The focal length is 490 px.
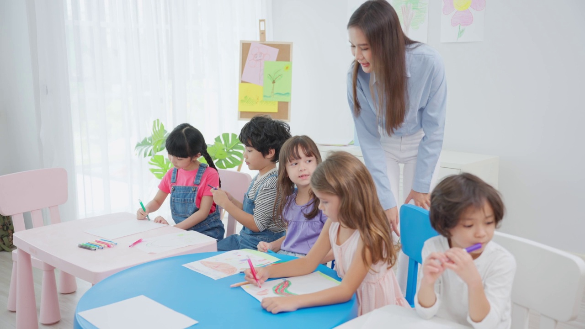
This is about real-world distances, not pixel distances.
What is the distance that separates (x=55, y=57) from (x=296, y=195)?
2.29 m

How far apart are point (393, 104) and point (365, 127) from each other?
196mm

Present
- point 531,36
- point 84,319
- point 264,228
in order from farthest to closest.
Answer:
point 531,36, point 264,228, point 84,319

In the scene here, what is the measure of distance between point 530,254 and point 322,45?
11.7ft

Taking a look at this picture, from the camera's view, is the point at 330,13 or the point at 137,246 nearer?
the point at 137,246

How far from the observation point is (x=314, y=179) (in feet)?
4.41

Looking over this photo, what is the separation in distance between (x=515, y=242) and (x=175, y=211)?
1.68 meters

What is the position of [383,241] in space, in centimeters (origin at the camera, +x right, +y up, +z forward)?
(24, -20, 129)

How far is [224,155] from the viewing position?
339 cm

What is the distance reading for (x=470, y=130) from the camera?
11.2 feet

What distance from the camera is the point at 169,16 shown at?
12.7ft

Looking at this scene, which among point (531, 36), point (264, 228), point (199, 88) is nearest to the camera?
point (264, 228)

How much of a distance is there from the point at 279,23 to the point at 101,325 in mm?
4084

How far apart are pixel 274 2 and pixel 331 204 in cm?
379

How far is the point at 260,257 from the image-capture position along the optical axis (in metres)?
1.49

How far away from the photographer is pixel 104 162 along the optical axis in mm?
3637

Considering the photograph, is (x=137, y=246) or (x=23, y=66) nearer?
(x=137, y=246)

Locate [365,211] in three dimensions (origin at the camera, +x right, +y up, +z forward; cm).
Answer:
(19, -12, 130)

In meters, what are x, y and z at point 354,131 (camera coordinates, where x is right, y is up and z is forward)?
(0.52, 0.28, 4.15)

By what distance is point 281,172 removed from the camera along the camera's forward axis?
1.85 metres

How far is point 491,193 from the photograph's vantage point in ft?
3.29

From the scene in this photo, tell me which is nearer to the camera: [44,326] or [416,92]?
[416,92]

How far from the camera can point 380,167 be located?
1.89 meters
